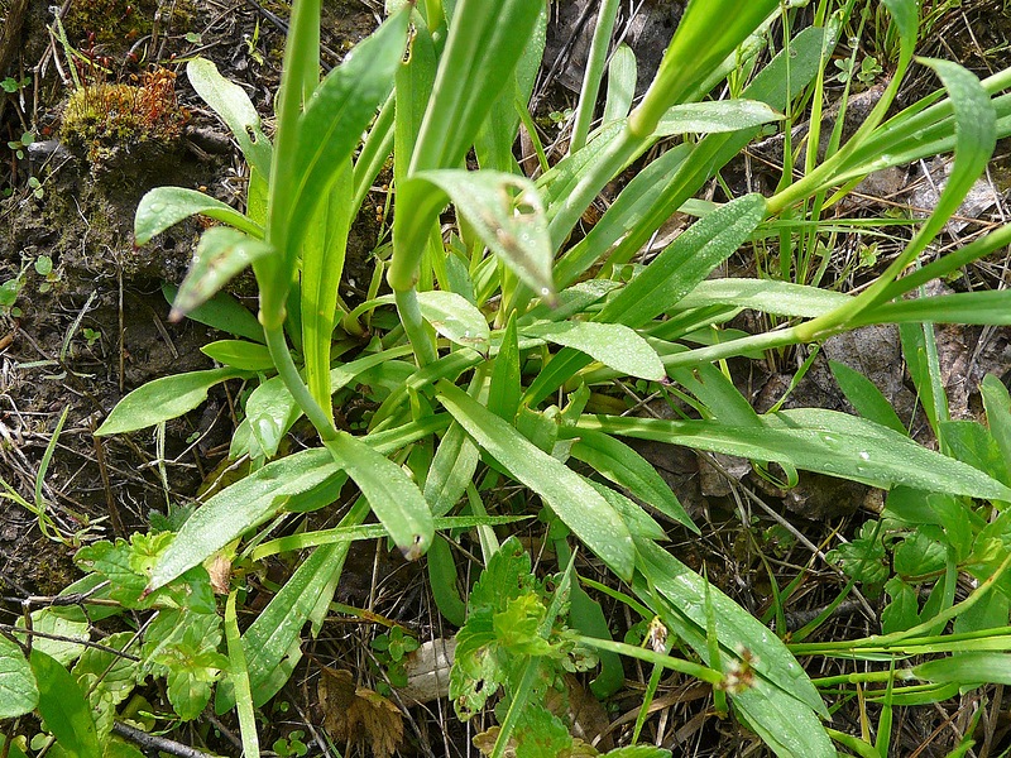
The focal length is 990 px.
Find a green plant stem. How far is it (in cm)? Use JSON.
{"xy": [653, 658], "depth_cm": 29.6}
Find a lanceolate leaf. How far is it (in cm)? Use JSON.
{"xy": [338, 124], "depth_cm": 25.2}
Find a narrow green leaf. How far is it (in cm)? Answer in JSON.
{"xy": [325, 283], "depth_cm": 34.2}
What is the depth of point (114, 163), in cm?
39.7
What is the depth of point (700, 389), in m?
0.383
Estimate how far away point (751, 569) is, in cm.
41.0
